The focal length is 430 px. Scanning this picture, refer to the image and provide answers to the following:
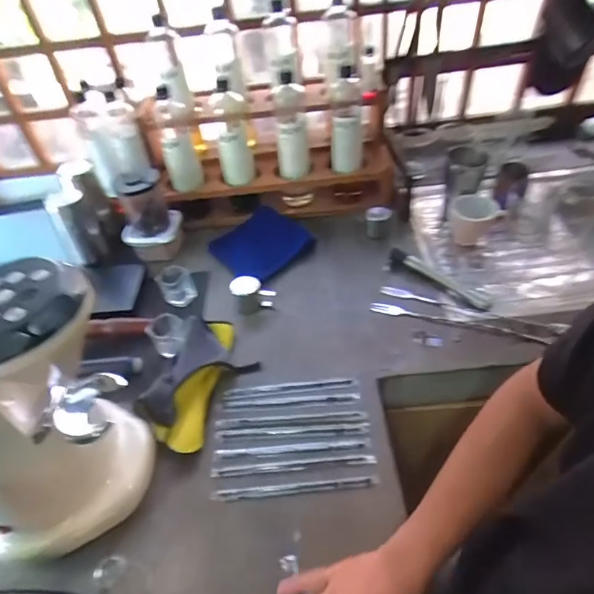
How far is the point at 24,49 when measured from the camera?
90.3cm

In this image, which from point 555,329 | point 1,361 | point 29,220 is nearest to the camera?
point 1,361

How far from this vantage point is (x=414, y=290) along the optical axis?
0.770 metres

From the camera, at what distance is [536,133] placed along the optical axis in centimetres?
110.4

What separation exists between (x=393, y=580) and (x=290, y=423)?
0.239 meters

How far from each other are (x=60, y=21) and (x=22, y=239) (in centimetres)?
61.4

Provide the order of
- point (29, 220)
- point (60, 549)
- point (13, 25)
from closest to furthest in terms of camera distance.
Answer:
1. point (60, 549)
2. point (13, 25)
3. point (29, 220)

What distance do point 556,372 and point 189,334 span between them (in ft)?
1.747

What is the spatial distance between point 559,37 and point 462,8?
0.704ft

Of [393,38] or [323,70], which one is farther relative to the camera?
[393,38]

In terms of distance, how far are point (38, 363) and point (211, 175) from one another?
28.94 inches

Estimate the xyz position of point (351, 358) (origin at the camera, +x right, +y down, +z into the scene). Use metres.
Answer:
(0.089, 0.101, 0.698)

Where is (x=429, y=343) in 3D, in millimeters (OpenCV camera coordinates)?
(221, 77, 708)

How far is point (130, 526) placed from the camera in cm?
53.5

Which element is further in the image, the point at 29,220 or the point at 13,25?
the point at 29,220

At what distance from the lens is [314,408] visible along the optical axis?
0.626m

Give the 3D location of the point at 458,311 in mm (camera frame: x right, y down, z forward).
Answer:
(277, 25, 731)

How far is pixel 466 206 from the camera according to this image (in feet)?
2.859

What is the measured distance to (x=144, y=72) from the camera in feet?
3.286

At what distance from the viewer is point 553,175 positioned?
1016 millimetres

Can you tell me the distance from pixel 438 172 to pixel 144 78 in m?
0.768

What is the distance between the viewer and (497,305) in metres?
0.743

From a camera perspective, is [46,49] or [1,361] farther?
[46,49]
